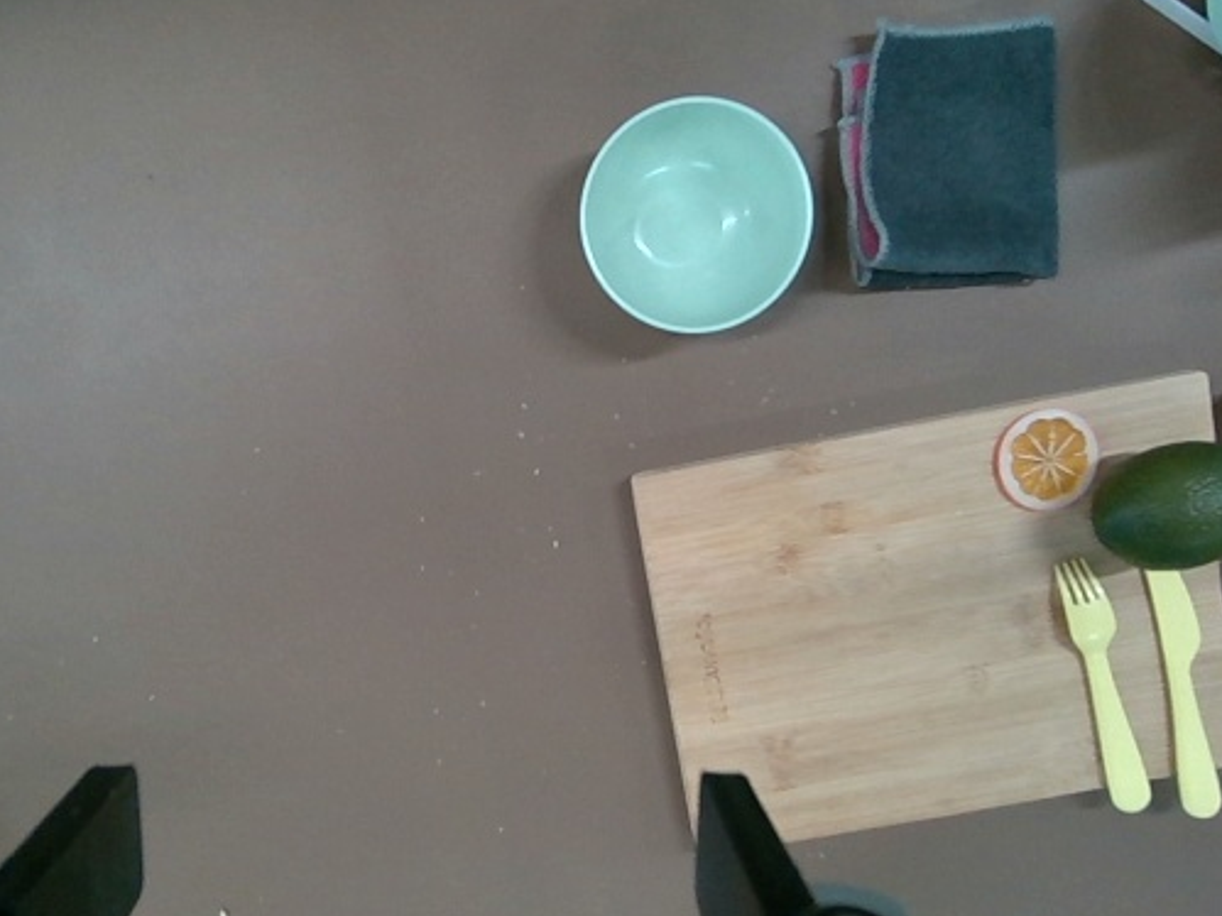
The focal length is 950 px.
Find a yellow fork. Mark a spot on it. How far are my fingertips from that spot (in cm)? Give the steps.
Where the fingertips would meet: pixel (428, 795), depth ≈ 16.4 cm
Yellow fork: pixel (1103, 679), depth ≈ 54.7 cm
Forward = object depth − fingertip depth = 54.7 − 16.4 = 38.3 cm
Right of the fingertips ≈ 36.8 cm
Down from the fingertips ≈ 7.4 cm
Total distance = √(forward² + right² + down²) = √(38.3² + 36.8² + 7.4²) = 53.6 cm
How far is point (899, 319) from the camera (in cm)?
54.5
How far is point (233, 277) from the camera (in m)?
0.555
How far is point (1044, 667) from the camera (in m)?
0.551
